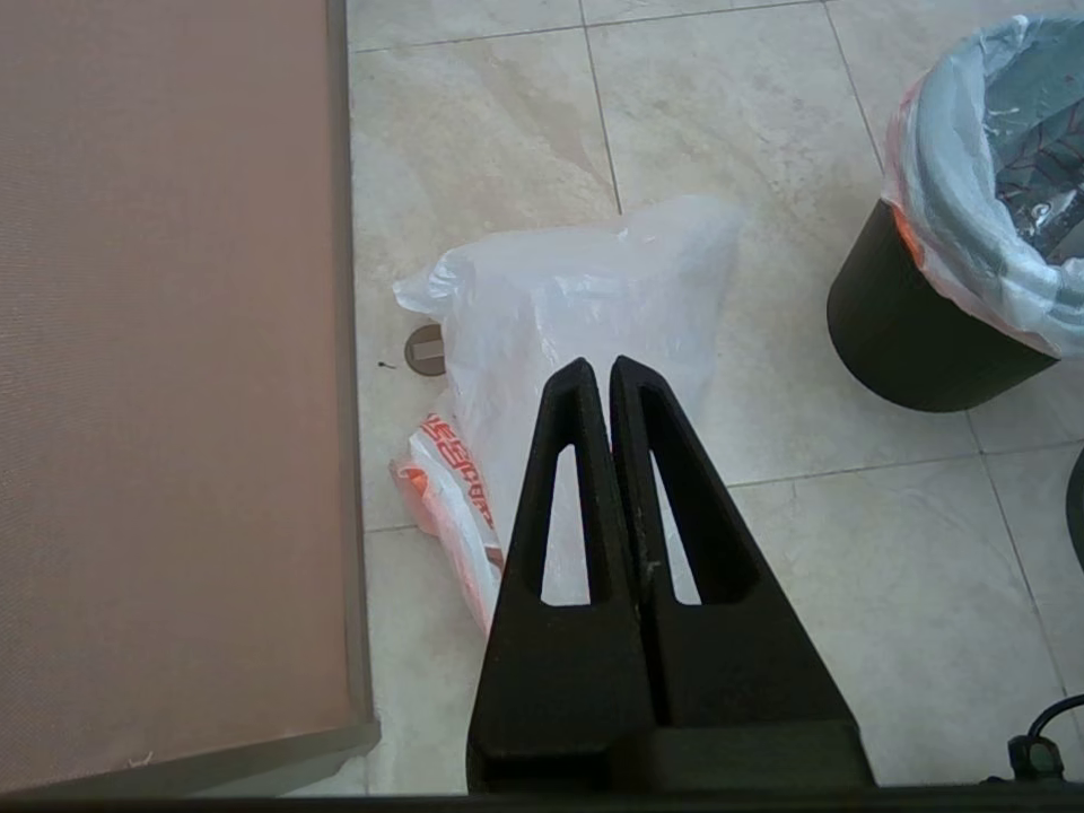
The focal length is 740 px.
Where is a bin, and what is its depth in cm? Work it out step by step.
Location: (899, 349)
Endpoints: (842, 264), (990, 400)
Span in pixels = sqrt((990 - 842)^2 + (400 - 264)^2) = 201 px
Real span ≈ 18.6 cm
Depth = focal length * real span / span in pixels = 740 * 18.6 / 201 = 68.5 cm
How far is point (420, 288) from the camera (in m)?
0.66
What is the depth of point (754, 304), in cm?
78.7
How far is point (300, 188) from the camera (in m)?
0.66
